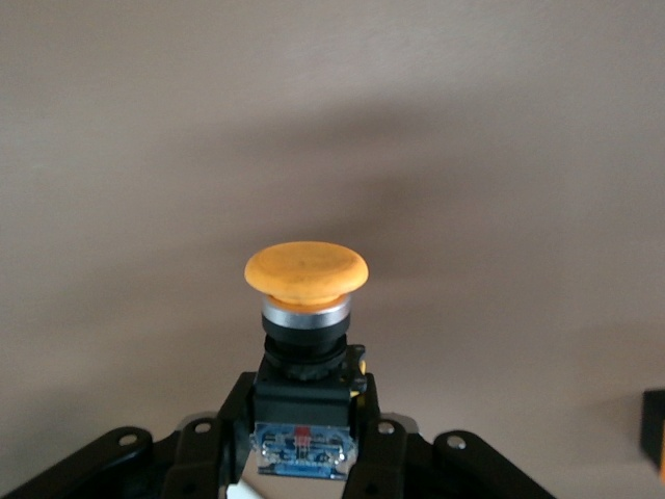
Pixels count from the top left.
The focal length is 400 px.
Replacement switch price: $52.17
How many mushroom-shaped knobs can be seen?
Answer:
There is one mushroom-shaped knob.
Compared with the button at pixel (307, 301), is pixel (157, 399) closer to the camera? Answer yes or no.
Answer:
no
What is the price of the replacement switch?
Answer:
The replacement switch costs $52.17.
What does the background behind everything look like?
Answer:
It is a plain, greyish-beige surface with soft shadows on it.
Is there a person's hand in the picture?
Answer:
No, there isn't.
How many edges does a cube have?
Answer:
A cube has twelve edges.
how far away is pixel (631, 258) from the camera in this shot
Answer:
329 mm
